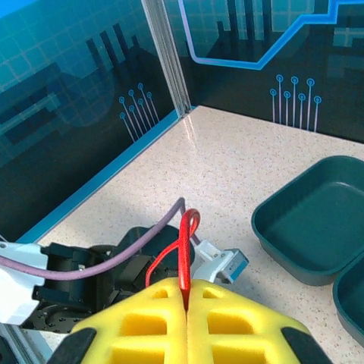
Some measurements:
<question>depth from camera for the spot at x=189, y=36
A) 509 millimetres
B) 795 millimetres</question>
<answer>B</answer>
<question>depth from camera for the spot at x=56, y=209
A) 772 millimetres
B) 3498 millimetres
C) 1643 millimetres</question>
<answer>A</answer>
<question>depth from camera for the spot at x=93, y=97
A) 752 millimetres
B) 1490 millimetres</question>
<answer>A</answer>
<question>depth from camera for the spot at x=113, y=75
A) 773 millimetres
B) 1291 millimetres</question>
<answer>A</answer>
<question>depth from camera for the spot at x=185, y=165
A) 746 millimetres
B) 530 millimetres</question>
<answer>A</answer>
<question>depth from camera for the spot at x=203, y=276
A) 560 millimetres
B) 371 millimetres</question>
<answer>B</answer>
